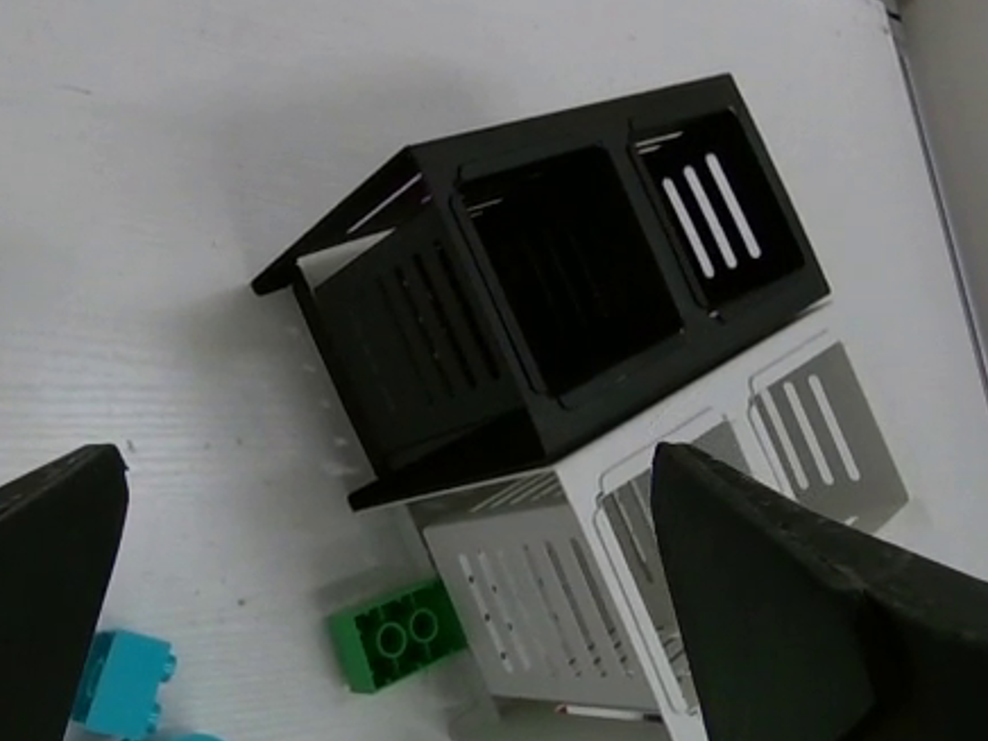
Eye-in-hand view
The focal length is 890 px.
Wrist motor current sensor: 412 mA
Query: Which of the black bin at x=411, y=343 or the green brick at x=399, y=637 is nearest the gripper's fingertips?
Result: the black bin
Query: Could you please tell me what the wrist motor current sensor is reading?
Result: The wrist motor current sensor is reading 412 mA.
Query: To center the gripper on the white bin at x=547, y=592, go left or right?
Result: Easy: right.
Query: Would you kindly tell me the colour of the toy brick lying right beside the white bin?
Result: The toy brick beside the white bin is green.
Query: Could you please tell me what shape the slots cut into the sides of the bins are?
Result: The slots are long and narrow with rounded ends.
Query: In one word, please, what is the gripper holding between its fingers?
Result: Nothing
